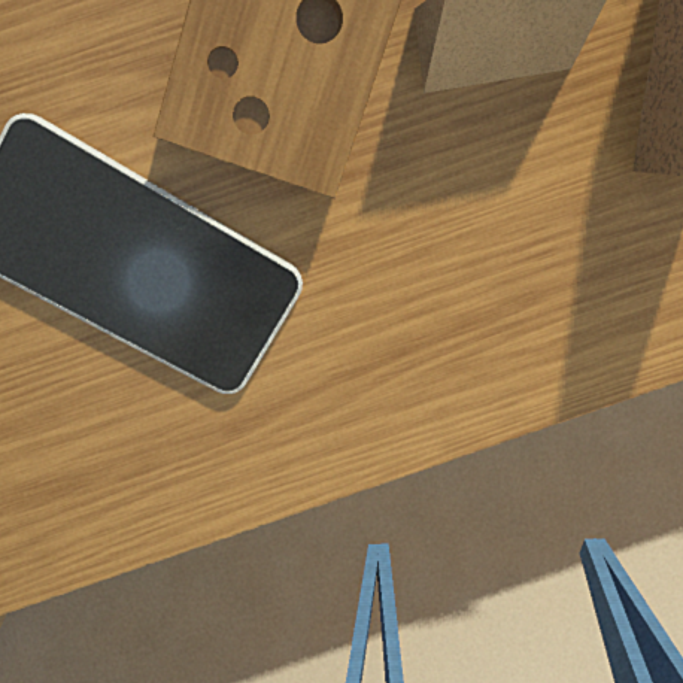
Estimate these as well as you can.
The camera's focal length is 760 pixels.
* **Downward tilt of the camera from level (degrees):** 73 deg
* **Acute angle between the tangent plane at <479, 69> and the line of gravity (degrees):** 32 deg
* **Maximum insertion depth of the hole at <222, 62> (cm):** 0.6 centimeters
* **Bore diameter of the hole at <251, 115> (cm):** 1.6 centimeters
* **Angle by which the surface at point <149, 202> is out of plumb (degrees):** 90 deg
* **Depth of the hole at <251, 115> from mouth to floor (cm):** 0.6 centimeters
